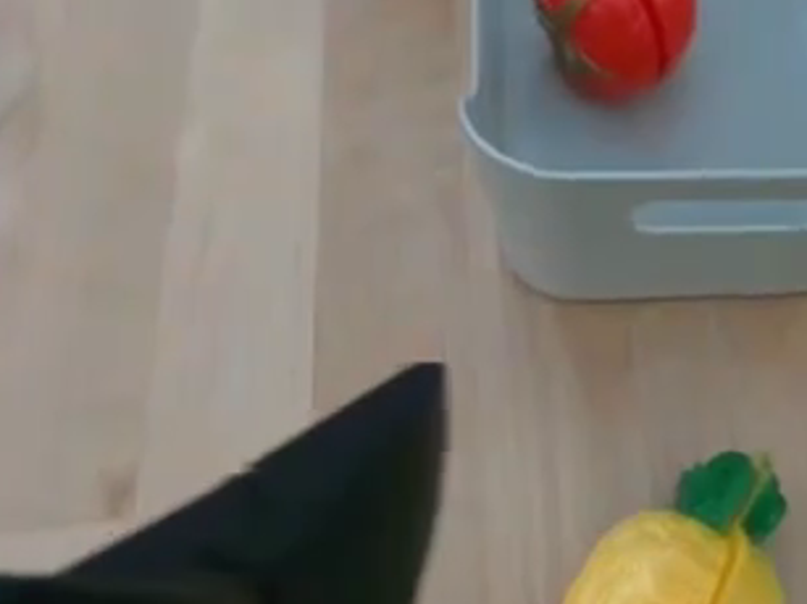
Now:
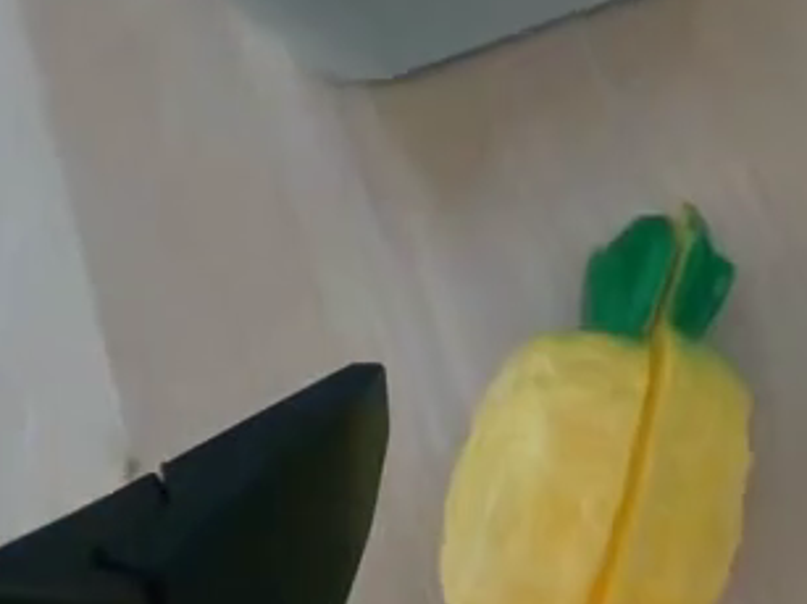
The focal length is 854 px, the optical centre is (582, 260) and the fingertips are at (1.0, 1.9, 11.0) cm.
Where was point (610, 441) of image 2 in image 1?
[695, 594]
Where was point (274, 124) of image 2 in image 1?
[475, 303]
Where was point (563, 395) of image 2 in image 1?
[669, 552]
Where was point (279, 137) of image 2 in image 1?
[477, 313]
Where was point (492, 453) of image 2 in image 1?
[610, 577]
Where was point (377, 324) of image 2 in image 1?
[515, 466]
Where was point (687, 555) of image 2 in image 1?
out of view
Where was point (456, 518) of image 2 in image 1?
out of view
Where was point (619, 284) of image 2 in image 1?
[710, 492]
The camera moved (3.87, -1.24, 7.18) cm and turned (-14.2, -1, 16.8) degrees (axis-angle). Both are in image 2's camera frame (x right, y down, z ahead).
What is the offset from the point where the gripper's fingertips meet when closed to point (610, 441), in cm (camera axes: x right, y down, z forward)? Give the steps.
Same point in image 1: (695, 594)
Lens distortion: small
Corrected for the turn = (695, 594) rotated by (14.2, 1, -16.8) degrees = (760, 325)
Parallax in x = 760 − 610 = 150 px
Pixels from centre = 760 − 582 = 178 px
Depth = (focal length × move right − pixels from centre × move ahead) / parallax = (854 × 3.87 − 178 × 7.18) / 150 = (3304.98 − 1278.04) / 150 = 2026.94 / 150 = 13.5 cm
Right of the camera = (x − centre x) × depth / focal length = (610 − 582) × 13.5 / 854 = 0.4 cm
Down from the camera = (y − centre y) × depth / focal length = (441 − 260) × 13.5 / 854 = 2.9 cm
Offset = (right, down, depth) − fingertips = (0.4, 2.9, 13.5) − (1.0, 1.9, 11.0) = (-0.6, 1.0, 2.5) cm
Is that point where the fingertips would close? no
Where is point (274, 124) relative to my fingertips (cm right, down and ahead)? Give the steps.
Same point in image 1: (475, 303)
Lens distortion: small
Corrected for the turn = (475, 303) rotated by (14.2, 1, -16.8) degrees = (475, 120)
Parallax in x = 475 − 274 = 201 px
Pixels from centre = 475 − 582 = -107 px
Depth = (focal length × move right − pixels from centre × move ahead) / parallax = (854 × 3.87 − (-107) × 7.18) / 201 = (3304.98 − (-768.26)) / 201 = 4073.24 / 201 = 20.3 cm
Right of the camera = (x − centre x) × depth / focal length = (274 − 582) × 20.3 / 854 = -7.3 cm
Down from the camera = (y − centre y) × depth / focal length = (124 − 260) × 20.3 / 854 = -3.2 cm
Offset = (right, down, depth) − fingertips = (-7.3, -3.2, 20.3) − (1.0, 1.9, 11.0) = (-8.3, -5.1, 9.3) cm
Is that point where the fingertips would close? no
